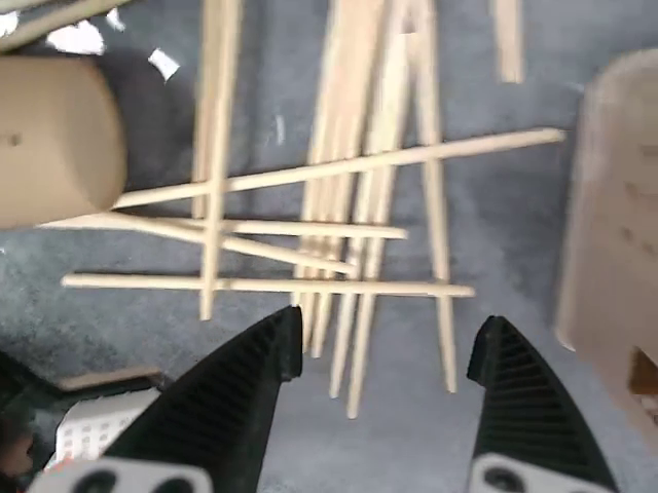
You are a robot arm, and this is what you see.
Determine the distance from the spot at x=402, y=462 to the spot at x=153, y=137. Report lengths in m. 0.229 meters.
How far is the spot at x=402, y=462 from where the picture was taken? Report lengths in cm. 28.3 centimeters.
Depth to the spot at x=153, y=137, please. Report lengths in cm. 19.6 centimeters.
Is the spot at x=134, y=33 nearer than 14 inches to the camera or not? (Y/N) Y.
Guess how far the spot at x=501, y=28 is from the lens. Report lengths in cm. 17.4 centimeters.
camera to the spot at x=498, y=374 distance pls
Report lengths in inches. 4.0 inches.
